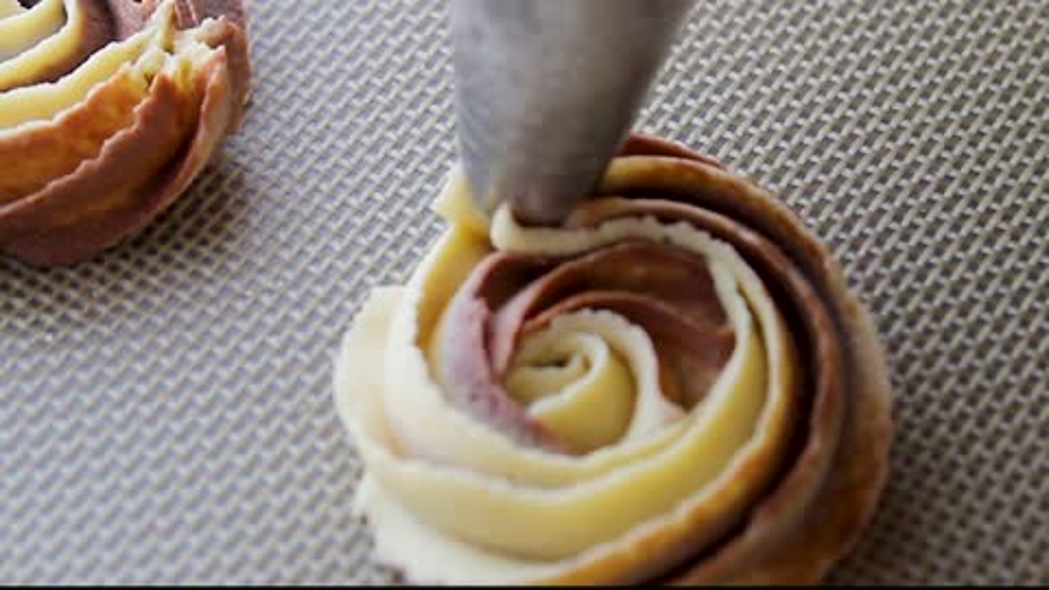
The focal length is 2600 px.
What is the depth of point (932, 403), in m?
0.278
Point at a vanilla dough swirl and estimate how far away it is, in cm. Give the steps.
Location: (621, 390)
Edge pixels: (342, 416), (884, 372)
Size in the image = √((884 - 342)² + (416 - 372)²) = 544 px
Real size ≈ 5.5 cm
Depth = focal length × real size / size in the image = 2600 × 5.5 / 544 = 26.3 cm
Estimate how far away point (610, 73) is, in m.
0.250
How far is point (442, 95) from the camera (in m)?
0.309
